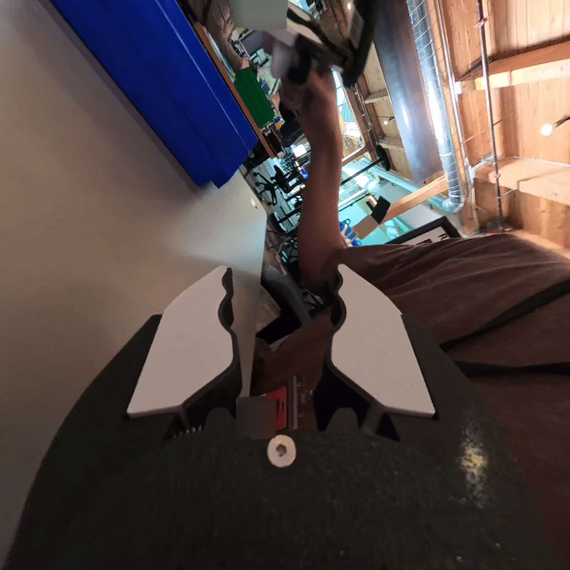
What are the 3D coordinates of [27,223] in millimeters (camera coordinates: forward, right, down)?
(148, -159, -38)

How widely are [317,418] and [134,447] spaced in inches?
10.39

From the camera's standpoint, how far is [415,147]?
3874mm

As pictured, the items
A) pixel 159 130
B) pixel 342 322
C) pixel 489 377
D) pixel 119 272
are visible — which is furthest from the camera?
pixel 159 130

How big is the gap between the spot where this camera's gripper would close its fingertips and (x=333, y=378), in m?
0.083

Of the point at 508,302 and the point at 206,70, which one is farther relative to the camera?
the point at 206,70

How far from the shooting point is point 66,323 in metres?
0.142

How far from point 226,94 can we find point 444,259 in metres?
0.507

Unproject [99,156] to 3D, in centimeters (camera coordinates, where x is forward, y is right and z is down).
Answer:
(23.0, -17.8, -12.4)

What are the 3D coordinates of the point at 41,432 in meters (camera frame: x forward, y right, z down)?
(0.113, -0.115, 0.069)

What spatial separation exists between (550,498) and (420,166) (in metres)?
4.930

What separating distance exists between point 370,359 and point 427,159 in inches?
195.72

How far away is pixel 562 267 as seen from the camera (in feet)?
0.984

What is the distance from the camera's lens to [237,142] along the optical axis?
13.61 inches

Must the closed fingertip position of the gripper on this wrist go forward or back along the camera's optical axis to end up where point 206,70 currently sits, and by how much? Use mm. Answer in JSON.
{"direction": "forward", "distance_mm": 307}

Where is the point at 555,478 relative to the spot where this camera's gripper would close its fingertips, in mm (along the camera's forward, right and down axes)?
(28, 195, 149)

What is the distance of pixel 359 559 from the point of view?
3.7 cm

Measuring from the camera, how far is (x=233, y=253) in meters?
0.394

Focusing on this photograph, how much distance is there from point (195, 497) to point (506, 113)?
15.402 feet

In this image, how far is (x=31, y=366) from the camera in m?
0.120

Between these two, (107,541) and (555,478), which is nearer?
(107,541)

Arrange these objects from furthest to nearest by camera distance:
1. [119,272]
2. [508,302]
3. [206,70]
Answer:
[206,70]
[508,302]
[119,272]

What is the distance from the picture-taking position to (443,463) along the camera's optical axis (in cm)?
5.1

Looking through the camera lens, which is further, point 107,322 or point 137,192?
point 137,192

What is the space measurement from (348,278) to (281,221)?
404.0cm

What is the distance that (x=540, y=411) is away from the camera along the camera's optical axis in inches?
7.96

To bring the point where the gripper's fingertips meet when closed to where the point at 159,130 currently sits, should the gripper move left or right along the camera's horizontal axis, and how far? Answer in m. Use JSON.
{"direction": "left", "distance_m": 0.179}
